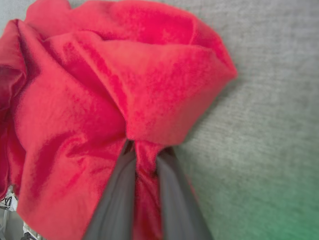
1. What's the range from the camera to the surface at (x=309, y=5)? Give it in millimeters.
~54 mm
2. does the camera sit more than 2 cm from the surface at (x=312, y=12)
yes
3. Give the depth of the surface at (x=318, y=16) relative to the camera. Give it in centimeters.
~5 cm
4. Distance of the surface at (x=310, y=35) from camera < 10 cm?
yes
